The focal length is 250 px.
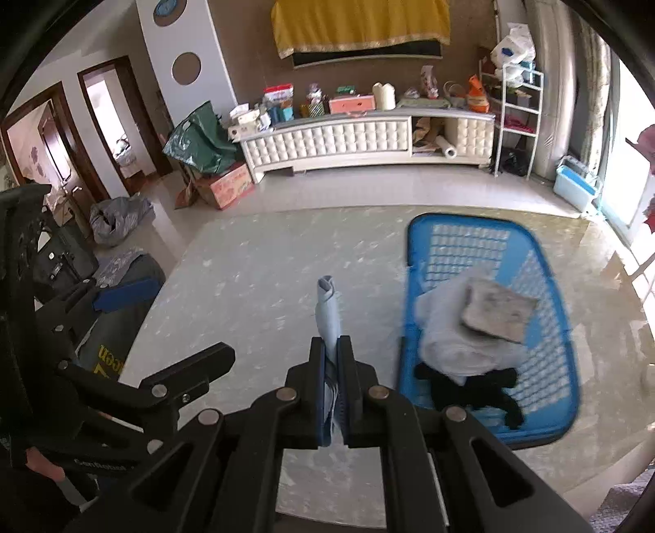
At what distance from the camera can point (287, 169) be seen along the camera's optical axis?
67.14 inches

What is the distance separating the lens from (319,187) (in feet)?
4.734

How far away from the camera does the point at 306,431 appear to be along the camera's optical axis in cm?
6.5

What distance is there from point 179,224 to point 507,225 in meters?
1.901

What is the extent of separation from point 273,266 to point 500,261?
37.4cm

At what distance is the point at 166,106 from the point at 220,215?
1308mm

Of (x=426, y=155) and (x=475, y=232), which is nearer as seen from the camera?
(x=475, y=232)

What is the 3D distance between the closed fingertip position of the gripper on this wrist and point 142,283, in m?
0.144

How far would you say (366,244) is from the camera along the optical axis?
17.48 inches

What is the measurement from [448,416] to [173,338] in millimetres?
451

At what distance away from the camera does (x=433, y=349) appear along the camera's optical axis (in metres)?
0.200

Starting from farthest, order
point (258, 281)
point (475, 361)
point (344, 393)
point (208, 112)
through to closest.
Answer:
point (208, 112)
point (258, 281)
point (475, 361)
point (344, 393)

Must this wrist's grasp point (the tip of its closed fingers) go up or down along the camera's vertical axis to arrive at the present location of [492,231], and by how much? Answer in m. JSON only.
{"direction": "up", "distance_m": 0.098}

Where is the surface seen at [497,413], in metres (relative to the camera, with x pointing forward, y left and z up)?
(0.207, -0.189, -0.150)

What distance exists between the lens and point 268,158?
4.951ft

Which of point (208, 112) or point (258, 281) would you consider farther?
point (208, 112)

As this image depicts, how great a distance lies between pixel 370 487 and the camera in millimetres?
200

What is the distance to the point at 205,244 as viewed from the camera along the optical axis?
545mm

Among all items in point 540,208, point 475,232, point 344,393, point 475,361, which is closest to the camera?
point 344,393

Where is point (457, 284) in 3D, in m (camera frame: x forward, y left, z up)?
(0.244, -0.137, -0.005)

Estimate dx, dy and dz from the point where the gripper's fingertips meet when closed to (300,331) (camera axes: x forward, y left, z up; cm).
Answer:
(22.2, 4.3, -3.6)

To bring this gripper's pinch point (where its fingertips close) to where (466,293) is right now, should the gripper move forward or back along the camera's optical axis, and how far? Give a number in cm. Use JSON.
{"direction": "forward", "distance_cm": 9.8}

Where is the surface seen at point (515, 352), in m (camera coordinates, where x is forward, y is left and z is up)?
(0.191, -0.184, -0.072)

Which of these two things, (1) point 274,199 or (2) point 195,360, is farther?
(1) point 274,199

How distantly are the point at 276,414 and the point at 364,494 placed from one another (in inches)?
9.30

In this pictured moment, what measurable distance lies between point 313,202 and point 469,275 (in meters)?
1.197

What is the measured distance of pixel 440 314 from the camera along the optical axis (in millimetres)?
223
